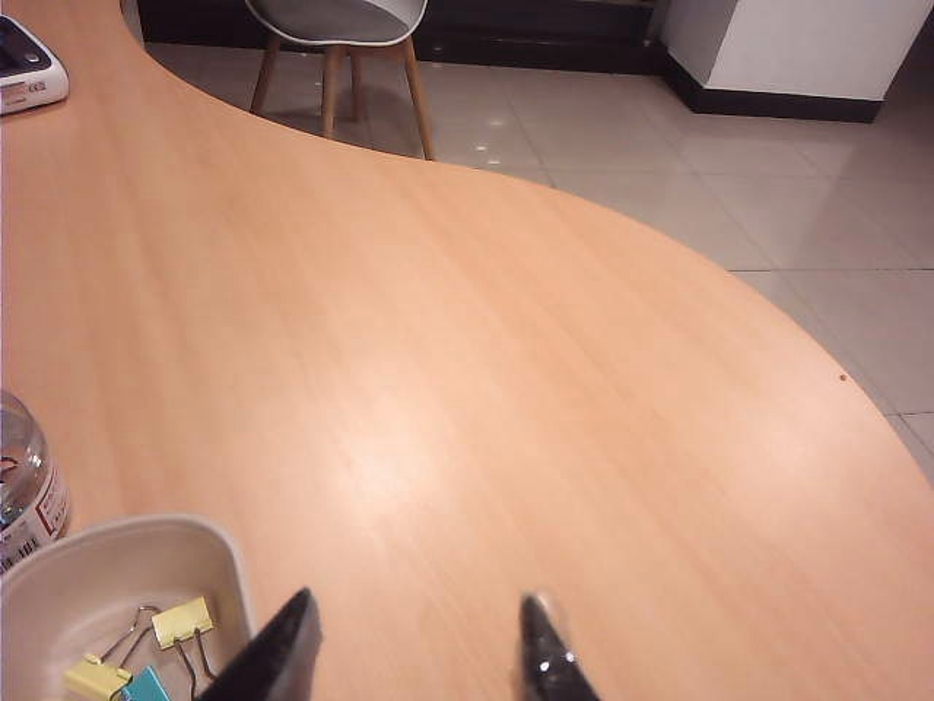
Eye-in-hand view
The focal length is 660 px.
I'm aiming for the jar: left or right from here? -> left
The yellow clip near (177,624) is the target. How far do I shift sideways and vertically to align (millimeters)? A rough figure will do. -> left by 143 millimetres, then down by 210 millimetres
Along the gripper's forward direction, how far do the fingertips have left to the jar (millimeters)? A rough figure will do. -> 186 millimetres
What's the remaining forward stroke to the yellow clip near (177,624) (millimeters)? A rough figure will do. -> 147 millimetres
